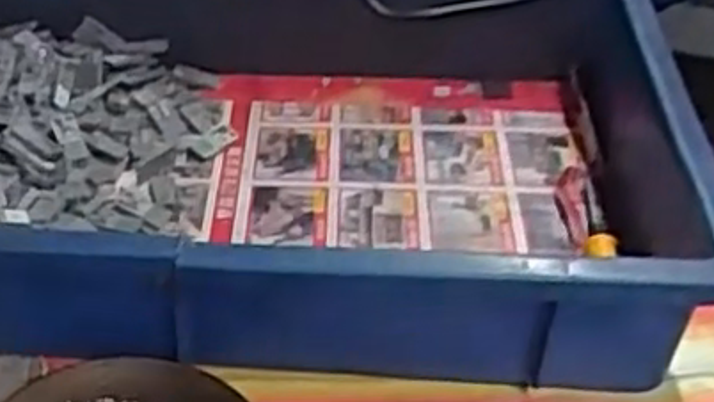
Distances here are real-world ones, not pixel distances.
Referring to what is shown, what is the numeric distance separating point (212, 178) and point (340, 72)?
14.1 cm

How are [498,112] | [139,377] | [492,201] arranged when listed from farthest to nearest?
[498,112]
[492,201]
[139,377]

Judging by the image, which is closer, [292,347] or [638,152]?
[292,347]

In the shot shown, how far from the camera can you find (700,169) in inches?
18.93

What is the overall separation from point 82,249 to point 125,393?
0.067m

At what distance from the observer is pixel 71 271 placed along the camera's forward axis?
41.9 cm

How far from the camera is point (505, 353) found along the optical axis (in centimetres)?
46.0

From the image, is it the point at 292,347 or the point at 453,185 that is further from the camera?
the point at 453,185

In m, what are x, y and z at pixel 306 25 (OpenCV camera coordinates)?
(-0.032, -0.104, 0.672)

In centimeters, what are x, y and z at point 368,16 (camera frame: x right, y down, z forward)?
(0.5, -10.7, 66.6)

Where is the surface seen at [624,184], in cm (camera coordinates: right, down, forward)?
(13.3, -0.7, 58.7)

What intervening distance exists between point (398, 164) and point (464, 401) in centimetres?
17.9

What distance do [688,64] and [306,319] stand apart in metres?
0.301

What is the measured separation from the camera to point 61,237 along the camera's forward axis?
416 mm

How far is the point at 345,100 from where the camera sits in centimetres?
66.6

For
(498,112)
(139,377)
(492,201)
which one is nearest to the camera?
(139,377)

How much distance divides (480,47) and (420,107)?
53 mm

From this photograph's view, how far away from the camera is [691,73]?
0.640 m

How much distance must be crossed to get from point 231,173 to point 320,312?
0.551 ft

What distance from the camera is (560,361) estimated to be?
45.8cm

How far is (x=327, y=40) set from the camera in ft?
2.221

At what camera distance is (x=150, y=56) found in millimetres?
670
